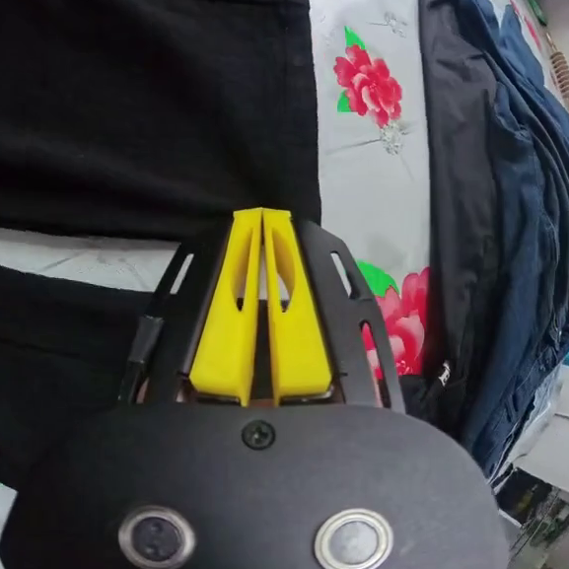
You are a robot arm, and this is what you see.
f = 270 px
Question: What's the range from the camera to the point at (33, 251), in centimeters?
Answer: The point at (33, 251) sits about 13.1 cm away.

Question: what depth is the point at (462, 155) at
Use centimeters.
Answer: Maybe 26.5 cm.

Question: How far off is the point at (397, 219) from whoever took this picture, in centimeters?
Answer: I'd say 25.8 cm.

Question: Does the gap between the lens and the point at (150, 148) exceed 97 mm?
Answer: Yes.

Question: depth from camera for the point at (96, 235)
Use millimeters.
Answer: Close to 148 mm.

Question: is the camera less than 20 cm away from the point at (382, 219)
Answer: No.

